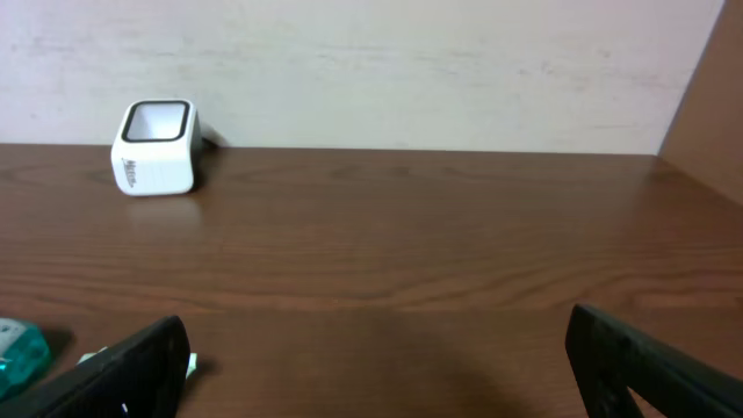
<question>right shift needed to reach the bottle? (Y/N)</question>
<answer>N.</answer>
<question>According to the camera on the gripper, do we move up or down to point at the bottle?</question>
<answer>Shift down, then it points at the bottle.</answer>
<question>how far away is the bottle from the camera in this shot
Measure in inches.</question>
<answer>That's 9.5 inches.</answer>
